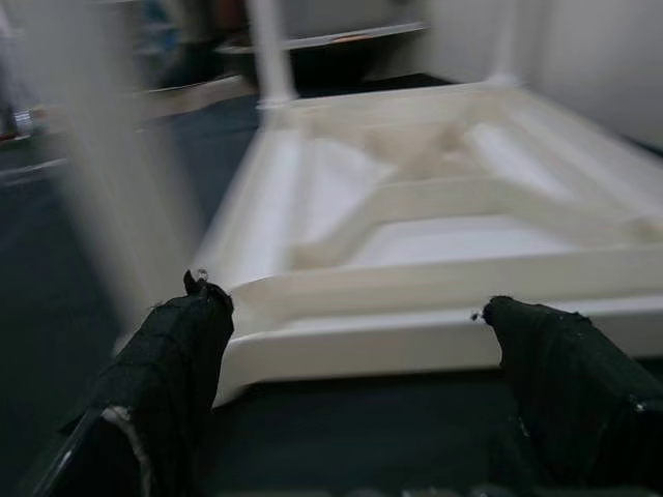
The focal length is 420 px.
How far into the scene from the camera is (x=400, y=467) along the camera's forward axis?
0.167 meters

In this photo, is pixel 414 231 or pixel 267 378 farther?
pixel 414 231

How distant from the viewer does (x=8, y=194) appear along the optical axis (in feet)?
1.577

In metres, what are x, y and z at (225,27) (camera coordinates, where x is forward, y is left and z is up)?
(0.957, 0.250, 0.508)

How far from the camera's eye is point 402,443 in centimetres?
17.6

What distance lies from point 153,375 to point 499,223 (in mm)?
289

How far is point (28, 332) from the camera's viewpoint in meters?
0.266

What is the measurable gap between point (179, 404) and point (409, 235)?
25.0cm

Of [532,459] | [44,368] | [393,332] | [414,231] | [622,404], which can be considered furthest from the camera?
[414,231]

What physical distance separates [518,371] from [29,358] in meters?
0.269

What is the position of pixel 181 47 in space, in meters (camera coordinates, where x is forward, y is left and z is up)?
(0.937, 0.342, 0.453)

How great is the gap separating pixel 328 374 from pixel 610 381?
148 millimetres

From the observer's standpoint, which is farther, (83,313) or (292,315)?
(83,313)

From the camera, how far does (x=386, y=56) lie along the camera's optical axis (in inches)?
32.65

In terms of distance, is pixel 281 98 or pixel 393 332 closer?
pixel 393 332

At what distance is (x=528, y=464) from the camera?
0.082m

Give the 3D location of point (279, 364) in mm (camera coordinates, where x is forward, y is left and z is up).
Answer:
(196, 26, -54)

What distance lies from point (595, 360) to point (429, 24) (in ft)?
2.744

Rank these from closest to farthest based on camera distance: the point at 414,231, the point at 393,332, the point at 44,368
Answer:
the point at 393,332 < the point at 44,368 < the point at 414,231

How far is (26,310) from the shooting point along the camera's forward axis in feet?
0.942

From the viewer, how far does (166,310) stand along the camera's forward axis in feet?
0.284

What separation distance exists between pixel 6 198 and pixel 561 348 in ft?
1.886

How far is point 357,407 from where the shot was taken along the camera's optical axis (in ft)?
0.638
